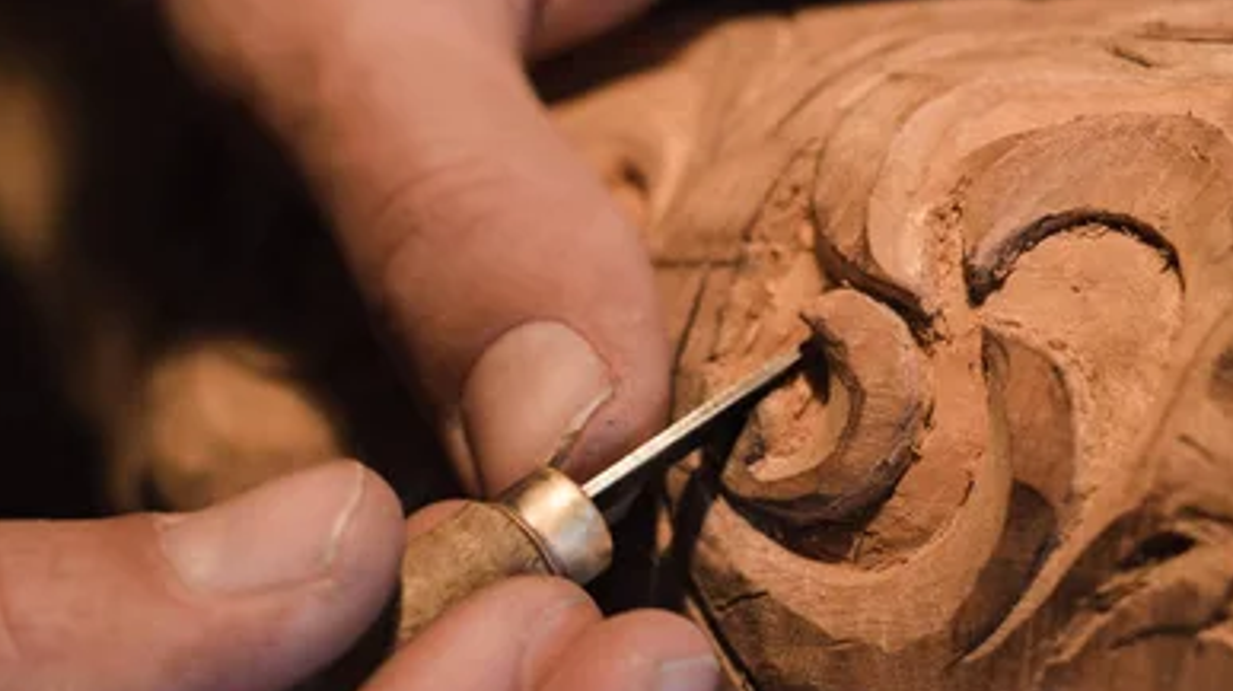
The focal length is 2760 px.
What depth does the camera see the carved spiral near 836,421 at? -> 9.2 inches
Looking at this photo, what's the depth of the metal chisel blade? -> 9.4 inches
In the actual world, the metal chisel blade near 696,425 is how far from the carved spiral near 836,421? -> 0.5 inches
What's the distance from my viewpoint to point 326,406? -> 11.2 inches
Report the depth value at point 1113,160. -> 9.0 inches
